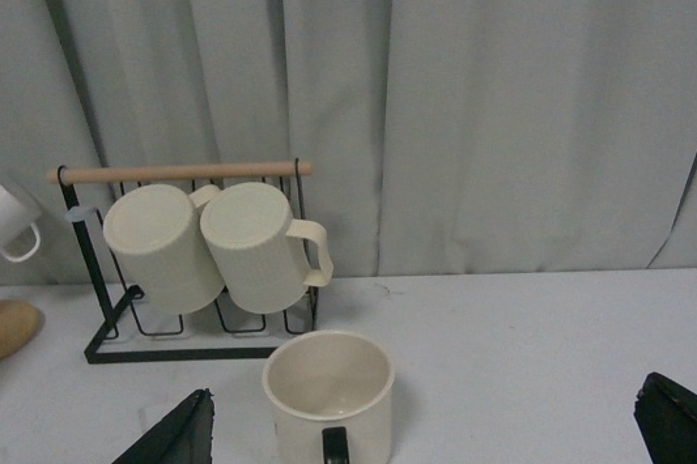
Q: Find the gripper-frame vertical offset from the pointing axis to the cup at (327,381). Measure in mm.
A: 224 down
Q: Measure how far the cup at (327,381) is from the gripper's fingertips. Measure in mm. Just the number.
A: 343
